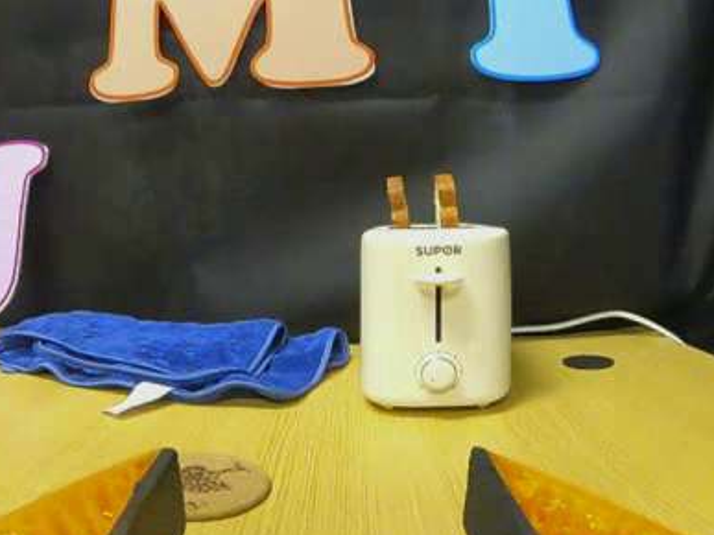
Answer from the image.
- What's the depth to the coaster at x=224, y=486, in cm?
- approx. 34.4 centimeters
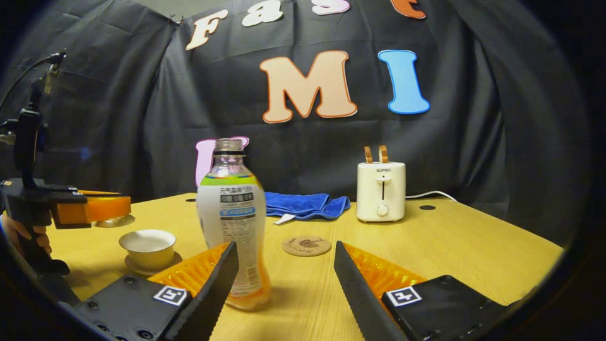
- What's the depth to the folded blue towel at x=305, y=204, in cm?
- approx. 63.2 centimeters
